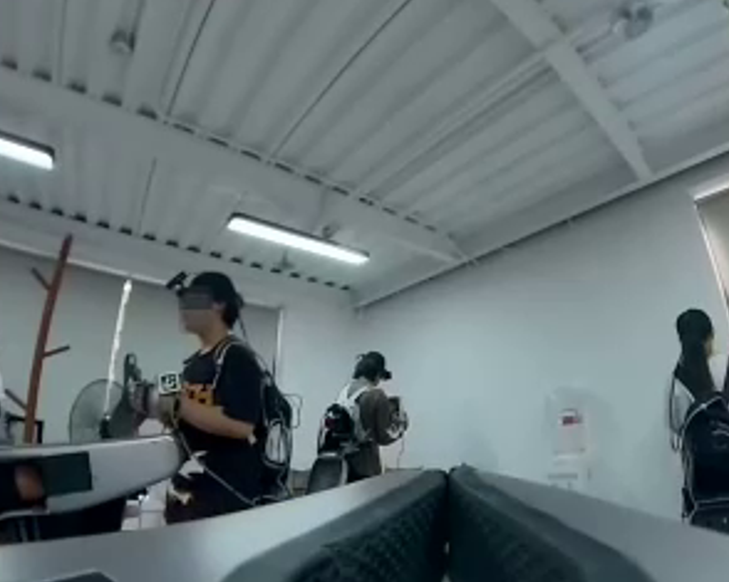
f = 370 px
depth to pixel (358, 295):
551.9 centimetres
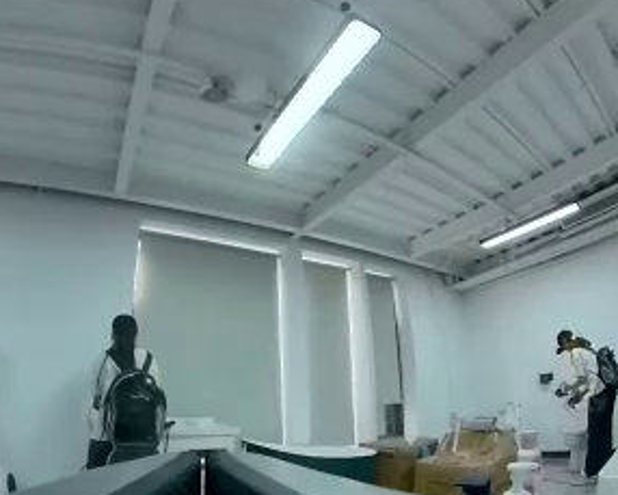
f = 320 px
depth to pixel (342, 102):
261.4 centimetres
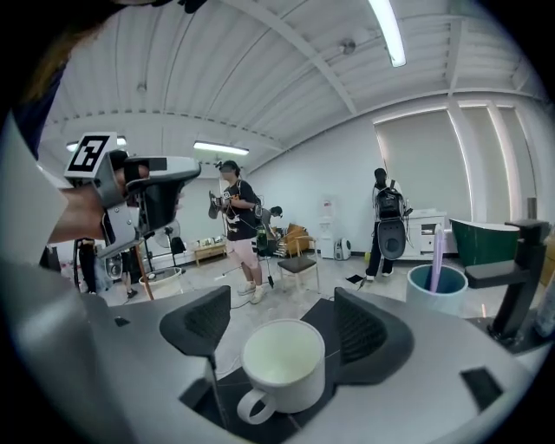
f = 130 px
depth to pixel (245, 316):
138.5 centimetres
